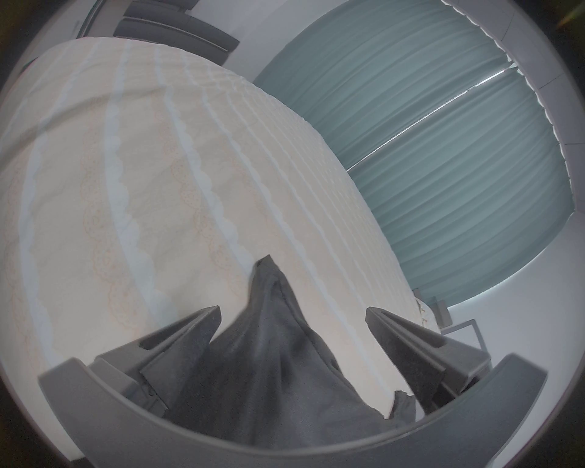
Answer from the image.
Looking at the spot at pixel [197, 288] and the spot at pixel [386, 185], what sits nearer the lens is the spot at pixel [197, 288].
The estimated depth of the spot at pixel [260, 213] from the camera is 178 mm.
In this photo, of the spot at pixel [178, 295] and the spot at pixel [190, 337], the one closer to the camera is the spot at pixel [190, 337].
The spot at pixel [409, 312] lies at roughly 592 mm from the camera.
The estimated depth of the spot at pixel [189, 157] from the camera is 135 mm.
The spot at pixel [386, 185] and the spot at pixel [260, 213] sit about 1294 mm from each other.
